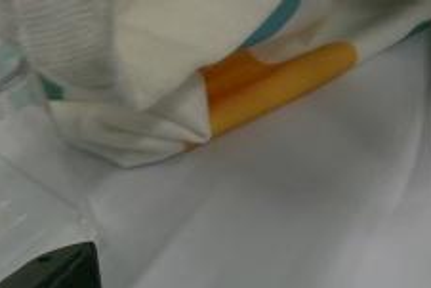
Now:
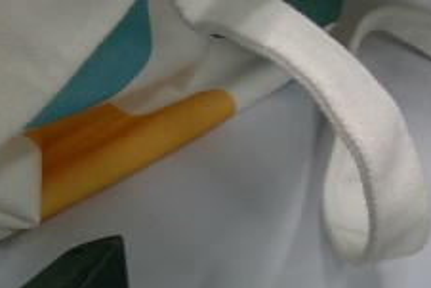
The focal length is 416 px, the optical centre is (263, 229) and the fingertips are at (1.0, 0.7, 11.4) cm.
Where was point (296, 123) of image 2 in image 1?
[408, 76]
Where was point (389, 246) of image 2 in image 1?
out of view
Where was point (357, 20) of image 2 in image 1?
out of view
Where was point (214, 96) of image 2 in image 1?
[338, 48]
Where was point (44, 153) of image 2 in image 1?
[207, 85]
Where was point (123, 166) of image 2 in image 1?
[263, 104]
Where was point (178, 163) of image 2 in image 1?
[306, 105]
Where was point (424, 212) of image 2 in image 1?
out of view
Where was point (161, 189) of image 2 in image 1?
[293, 126]
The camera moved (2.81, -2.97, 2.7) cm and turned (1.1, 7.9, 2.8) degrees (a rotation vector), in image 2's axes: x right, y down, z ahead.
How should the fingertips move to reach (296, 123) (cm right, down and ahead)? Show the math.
In image 1: (408, 76)
Lens distortion: small
Corrected for the turn = (408, 76) rotated by (-1.1, -7.9, -2.8) degrees = (339, 85)
Disparity in x = 339 - 296 = 43 px
Pixels from centre = 339 - 263 = 76 px
Depth = (focal length * move right - pixels from centre * move ahead) / disparity = (416 * 2.81 - 76 * 2.7) / 43 = (1168.96 - 205.2) / 43 = 963.76 / 43 = 22.4 cm
Right of the camera = (x - centre x) * depth / focal length = (296 - 263) * 22.4 / 416 = 1.8 cm
Down from the camera = (y - centre y) * depth / focal length = (123 - 229) * 22.4 / 416 = -5.7 cm
From the fingertips = (right, down, depth) - fingertips = (1.8, -5.7, 22.4) - (1.0, 0.7, 11.4) = (0.8, -6.4, 11.0) cm
Would the fingertips close on that exact spot? no
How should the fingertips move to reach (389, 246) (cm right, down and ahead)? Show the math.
In image 1: out of view, so can't triangulate
Depth: about 12.3 cm
Right of the camera = (x - centre x) * depth / focal length = (389 - 263) * 12.3 / 416 = 3.7 cm
Down from the camera = (y - centre y) * depth / focal length = (246 - 229) * 12.3 / 416 = 0.5 cm
From the fingertips = (right, down, depth) - fingertips = (3.7, 0.5, 12.3) - (1.0, 0.7, 11.4) = (2.7, -0.2, 0.9) cm
Would the fingertips close on that exact spot? maybe
